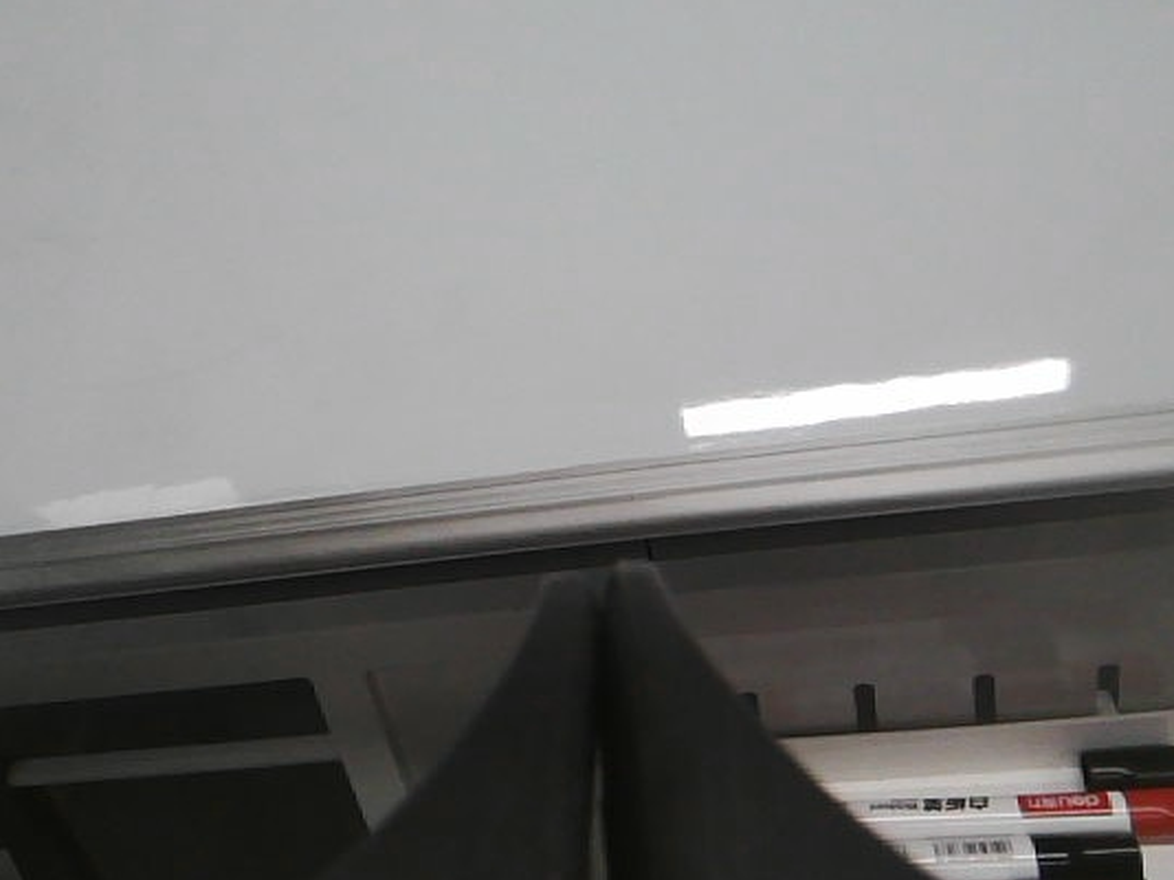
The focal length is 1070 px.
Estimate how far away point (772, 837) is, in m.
0.068
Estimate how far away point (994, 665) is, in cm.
36.1
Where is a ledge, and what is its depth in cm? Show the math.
Pixel: (599, 500)
Opposite edges: (590, 466), (598, 536)
Span in pixels = √((598 − 590)² + (536 − 466)²) = 70 px
Real span ≈ 1.9 cm
Depth = focal length × real span ÷ span in pixels = 1070 × 1.9 ÷ 70 = 29.0 cm
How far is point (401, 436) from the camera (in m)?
0.311
